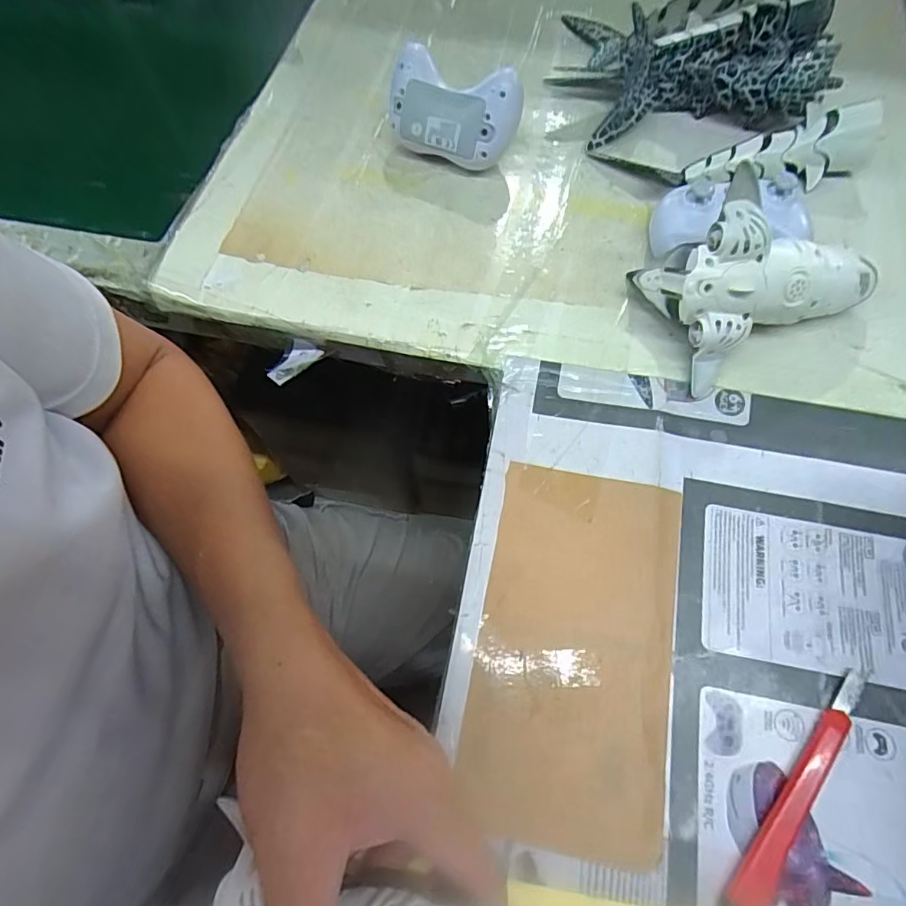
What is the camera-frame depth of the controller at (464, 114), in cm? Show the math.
Edges: (389, 92), (518, 127)
Real size parallel to the image plane ≈ 11.1 cm
Apparent size = sqrt((518 - 389)^2 + (127 - 92)^2) = 134 px
Focal length ≈ 530 px
Depth = focal length * real size / apparent size = 530 * 11.1 / 134 = 43.9 cm
